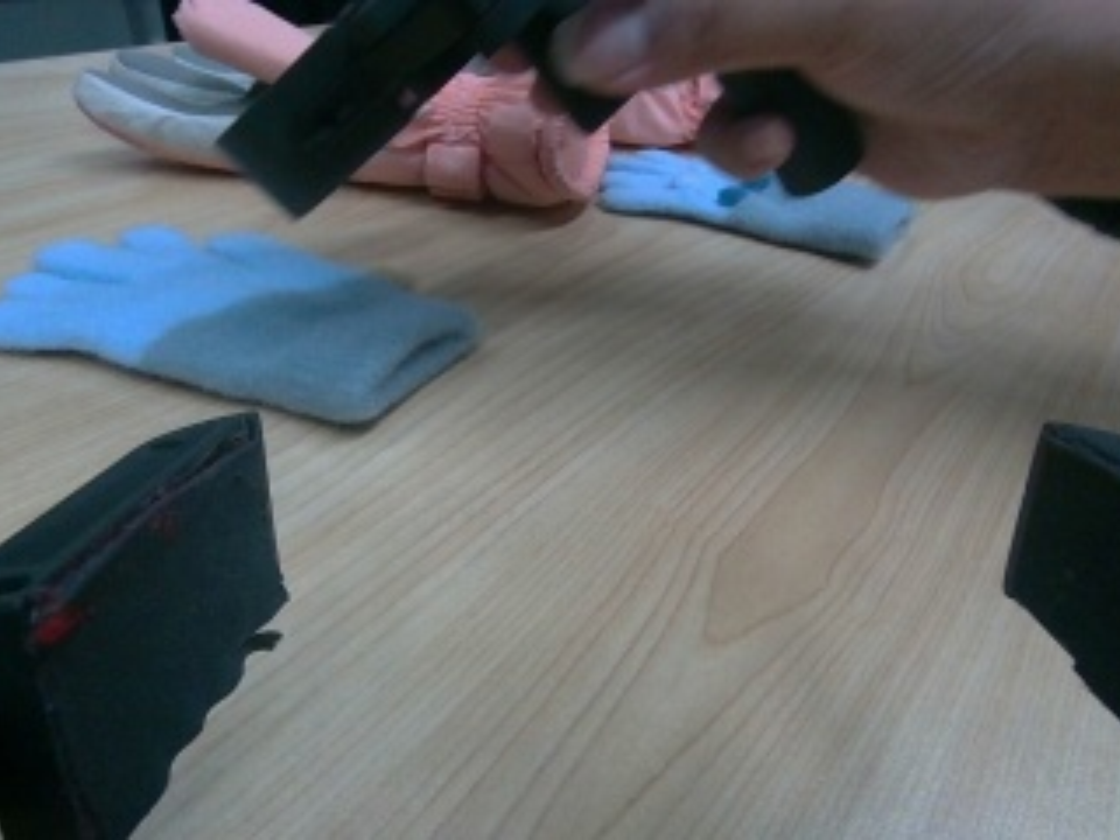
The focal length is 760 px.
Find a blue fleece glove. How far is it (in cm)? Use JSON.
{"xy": [232, 316], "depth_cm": 21.0}
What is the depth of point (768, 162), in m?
0.197
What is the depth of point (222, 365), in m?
0.195
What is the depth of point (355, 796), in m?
0.123
